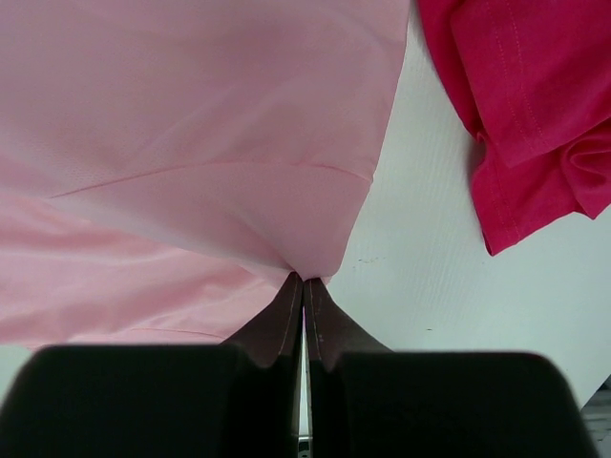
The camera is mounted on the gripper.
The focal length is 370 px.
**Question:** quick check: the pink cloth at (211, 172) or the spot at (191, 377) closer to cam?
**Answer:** The spot at (191, 377).

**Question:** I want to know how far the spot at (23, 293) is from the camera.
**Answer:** 26 centimetres.

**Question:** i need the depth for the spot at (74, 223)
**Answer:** 23 centimetres.

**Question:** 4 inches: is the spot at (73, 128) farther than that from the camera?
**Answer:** Yes.

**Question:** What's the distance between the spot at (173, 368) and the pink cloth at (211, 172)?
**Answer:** 18 centimetres.

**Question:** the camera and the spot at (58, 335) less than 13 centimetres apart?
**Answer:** No.

